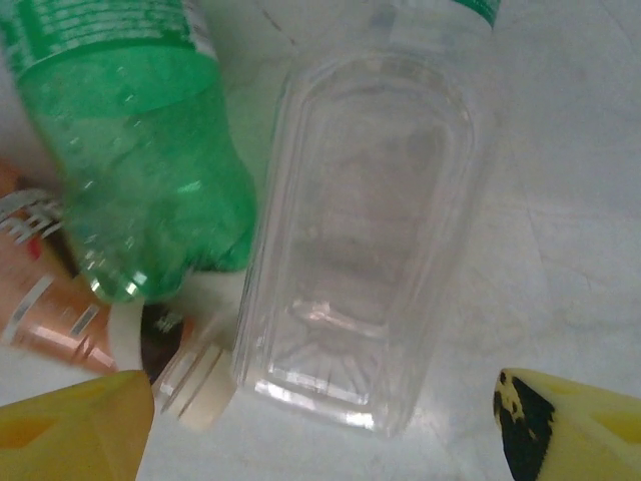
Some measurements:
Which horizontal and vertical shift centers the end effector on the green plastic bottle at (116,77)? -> To face the green plastic bottle head-on, the hand should translate 5.4 centimetres to the left and 6.6 centimetres up.
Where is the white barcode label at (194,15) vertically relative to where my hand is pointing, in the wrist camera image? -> On the wrist cam picture, the white barcode label at (194,15) is away from where the fingers aim, vertically, by 8.2 centimetres up.
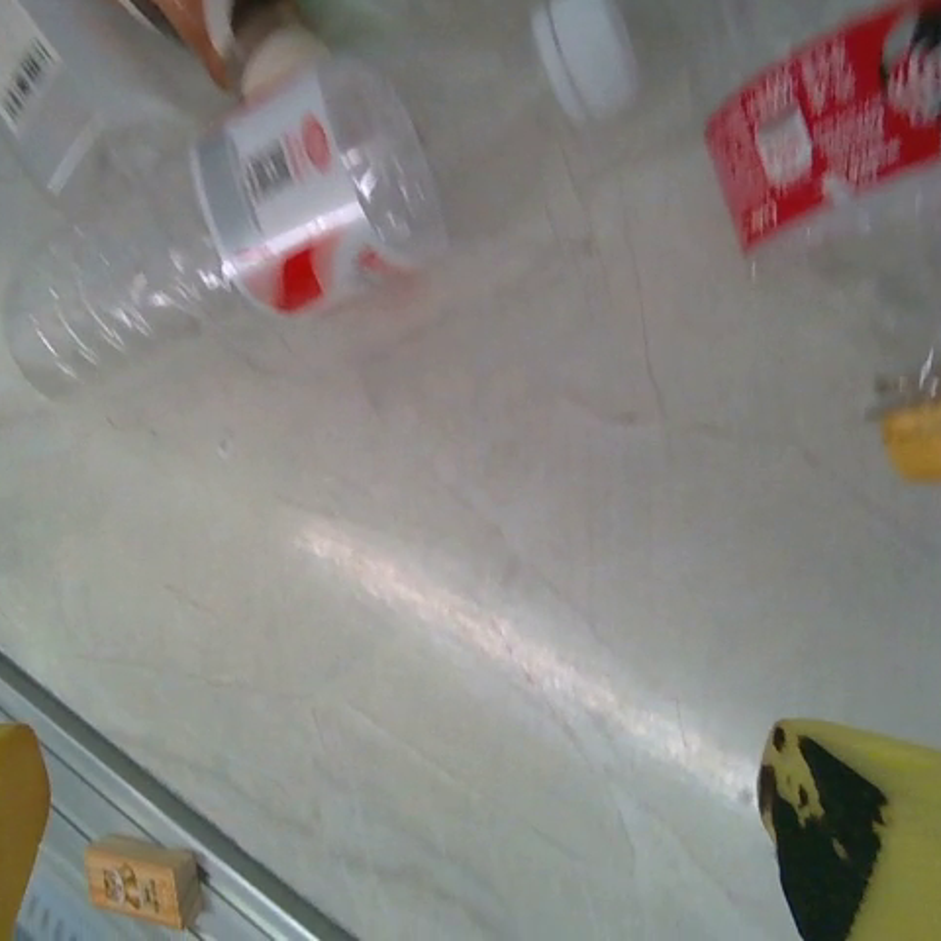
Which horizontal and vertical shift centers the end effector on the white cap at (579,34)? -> To face the white cap at (579,34) head-on, the hand should translate 4.4 centimetres to the right and 8.6 centimetres up.
